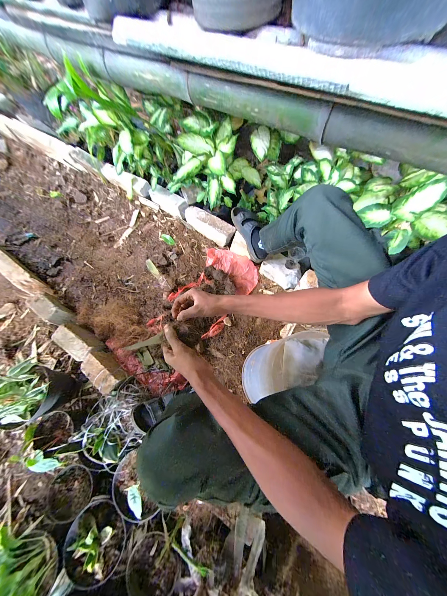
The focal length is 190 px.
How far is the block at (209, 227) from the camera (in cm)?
107.3
